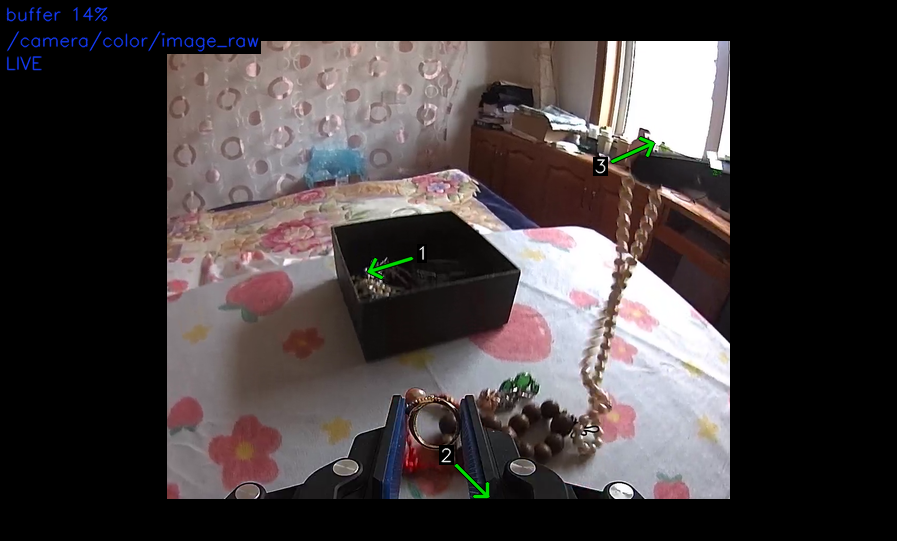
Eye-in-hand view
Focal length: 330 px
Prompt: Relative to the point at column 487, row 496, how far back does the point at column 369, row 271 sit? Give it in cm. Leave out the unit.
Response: 23.4

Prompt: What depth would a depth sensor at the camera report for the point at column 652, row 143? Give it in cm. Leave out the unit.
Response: 133.5

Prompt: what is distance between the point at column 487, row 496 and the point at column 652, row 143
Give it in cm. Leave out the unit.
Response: 179.0

